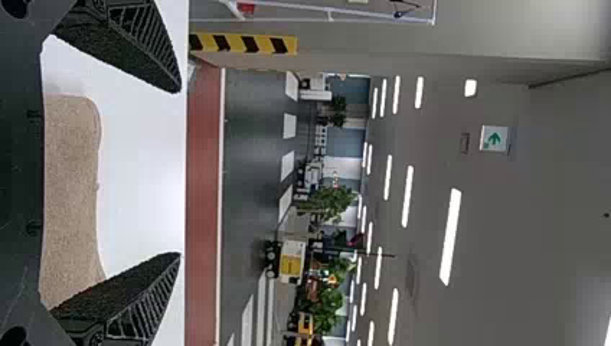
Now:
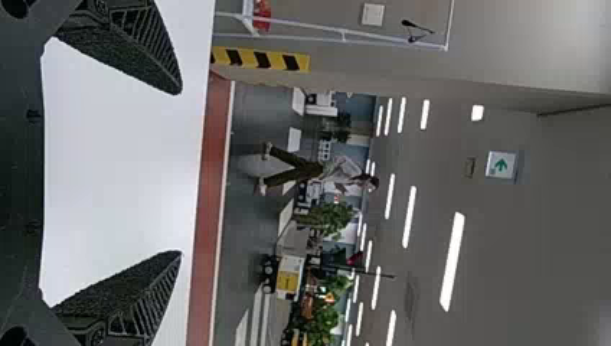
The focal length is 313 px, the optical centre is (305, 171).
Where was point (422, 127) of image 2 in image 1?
[417, 106]
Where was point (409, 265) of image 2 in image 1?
[409, 244]
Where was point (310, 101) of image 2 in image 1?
[304, 86]
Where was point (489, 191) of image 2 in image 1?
[484, 166]
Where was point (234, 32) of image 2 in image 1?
[219, 17]
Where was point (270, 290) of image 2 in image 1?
[273, 275]
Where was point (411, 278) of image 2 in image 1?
[411, 257]
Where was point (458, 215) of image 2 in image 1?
[455, 192]
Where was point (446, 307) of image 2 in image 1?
[445, 282]
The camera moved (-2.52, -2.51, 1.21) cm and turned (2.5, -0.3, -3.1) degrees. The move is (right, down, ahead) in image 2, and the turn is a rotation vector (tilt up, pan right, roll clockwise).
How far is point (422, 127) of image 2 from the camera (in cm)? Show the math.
Match in image 1: (417, 106)
Lens distortion: small
Corrected for the turn = (417, 106) rotated by (-2.5, 0.3, 3.1) degrees = (421, 126)
Parallax in x = 421 - 422 = -1 px, too small to triangulate
Depth ≈ 618.6 cm
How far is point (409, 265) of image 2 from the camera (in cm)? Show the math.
Match in image 1: (409, 244)
Lens distortion: small
Corrected for the turn = (409, 244) rotated by (-2.5, 0.3, 3.1) degrees = (408, 264)
Parallax in x = 408 - 409 = -1 px, too small to triangulate
Depth ≈ 588.1 cm
